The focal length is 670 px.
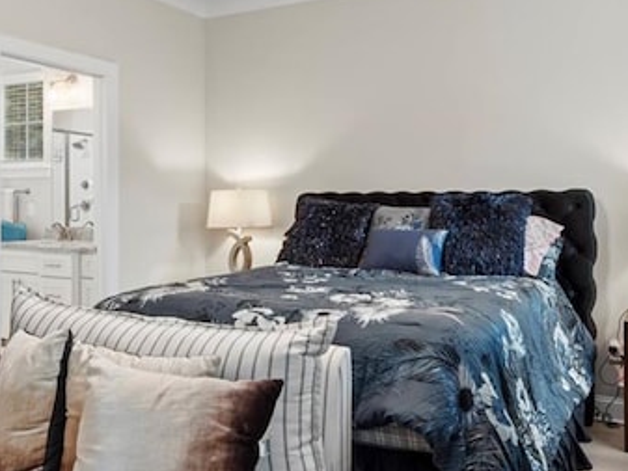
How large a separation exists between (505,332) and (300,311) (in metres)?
0.68

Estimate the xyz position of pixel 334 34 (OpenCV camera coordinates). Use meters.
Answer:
(0.13, -1.36, 4.48)

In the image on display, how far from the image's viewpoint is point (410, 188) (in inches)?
169

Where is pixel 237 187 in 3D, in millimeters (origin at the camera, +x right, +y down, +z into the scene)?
(-569, -359, 4875)

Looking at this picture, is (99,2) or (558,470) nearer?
(558,470)

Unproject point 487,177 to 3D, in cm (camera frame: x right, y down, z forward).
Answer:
(103, -35, 406)

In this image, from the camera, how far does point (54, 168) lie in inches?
218

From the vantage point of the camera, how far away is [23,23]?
11.3 ft

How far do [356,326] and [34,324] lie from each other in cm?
95

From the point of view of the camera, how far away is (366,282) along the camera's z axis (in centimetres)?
310

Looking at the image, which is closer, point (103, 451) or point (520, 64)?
point (103, 451)

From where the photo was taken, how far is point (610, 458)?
10.6 feet

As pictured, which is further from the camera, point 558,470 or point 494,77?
point 494,77

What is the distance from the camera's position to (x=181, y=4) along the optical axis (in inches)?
183

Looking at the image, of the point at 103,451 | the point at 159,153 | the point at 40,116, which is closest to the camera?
the point at 103,451

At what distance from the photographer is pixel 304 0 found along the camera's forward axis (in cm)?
456

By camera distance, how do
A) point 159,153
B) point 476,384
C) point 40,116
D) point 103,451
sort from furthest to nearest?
1. point 40,116
2. point 159,153
3. point 476,384
4. point 103,451

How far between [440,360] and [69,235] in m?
4.18

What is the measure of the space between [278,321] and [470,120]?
94.3 inches

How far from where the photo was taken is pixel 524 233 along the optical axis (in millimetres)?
3476

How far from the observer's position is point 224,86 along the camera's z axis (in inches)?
193

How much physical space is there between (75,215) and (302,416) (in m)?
4.44

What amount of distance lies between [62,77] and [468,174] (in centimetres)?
332
